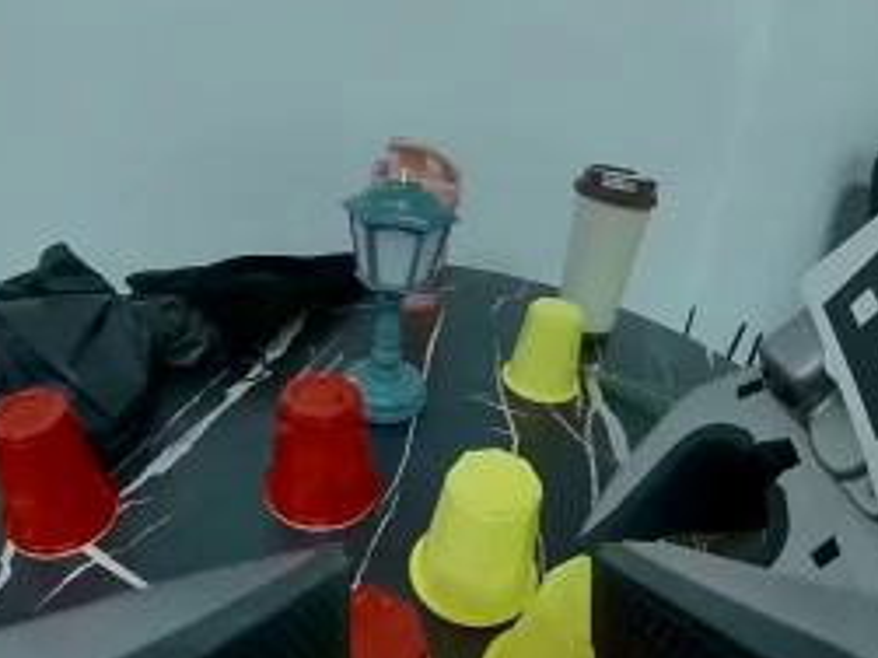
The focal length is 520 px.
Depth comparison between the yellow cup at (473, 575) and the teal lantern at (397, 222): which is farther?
the teal lantern
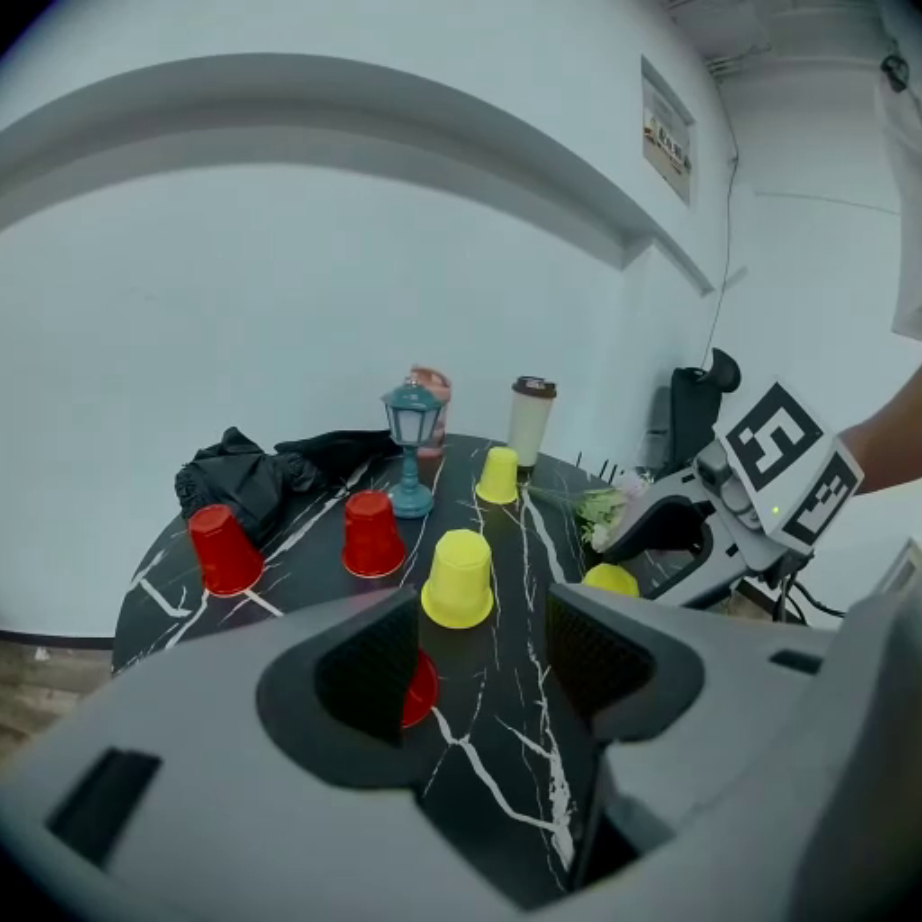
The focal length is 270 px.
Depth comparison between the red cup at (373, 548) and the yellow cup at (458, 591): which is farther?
the red cup
